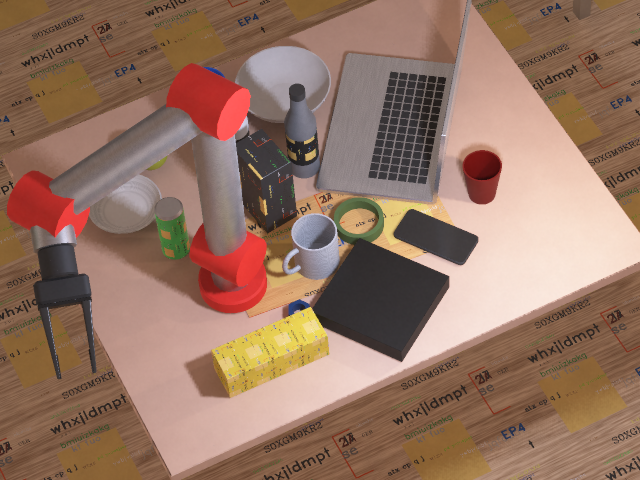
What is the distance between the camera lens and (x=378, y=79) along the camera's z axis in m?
4.342

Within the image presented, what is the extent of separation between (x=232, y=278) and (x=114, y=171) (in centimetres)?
38.4

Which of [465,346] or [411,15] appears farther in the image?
[411,15]

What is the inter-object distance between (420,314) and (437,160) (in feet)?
1.214

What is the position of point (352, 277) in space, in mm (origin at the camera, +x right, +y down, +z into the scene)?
(59, 69, 4043)

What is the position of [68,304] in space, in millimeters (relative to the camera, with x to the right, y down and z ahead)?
(-422, 108, 3710)

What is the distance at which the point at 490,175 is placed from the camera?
4.171m

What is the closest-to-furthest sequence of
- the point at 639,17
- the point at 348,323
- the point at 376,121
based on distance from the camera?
the point at 348,323, the point at 376,121, the point at 639,17

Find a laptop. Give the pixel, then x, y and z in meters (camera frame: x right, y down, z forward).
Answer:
[391, 126], at (0.138, -0.219, 4.271)

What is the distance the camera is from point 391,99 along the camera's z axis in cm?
431.0

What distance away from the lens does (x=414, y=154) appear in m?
4.229

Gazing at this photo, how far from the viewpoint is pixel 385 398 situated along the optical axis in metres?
4.961

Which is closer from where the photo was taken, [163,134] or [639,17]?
[163,134]

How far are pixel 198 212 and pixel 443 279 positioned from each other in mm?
501

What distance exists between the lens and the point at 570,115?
212.57 inches

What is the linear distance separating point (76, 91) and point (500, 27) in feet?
3.539

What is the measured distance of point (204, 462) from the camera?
12.745 feet

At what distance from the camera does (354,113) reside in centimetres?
429.6
